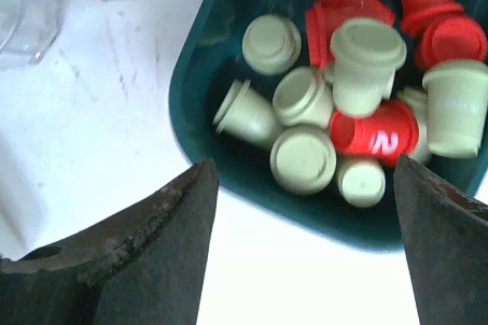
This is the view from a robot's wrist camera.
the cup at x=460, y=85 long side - 4.9cm.
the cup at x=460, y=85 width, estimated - 2.8cm.
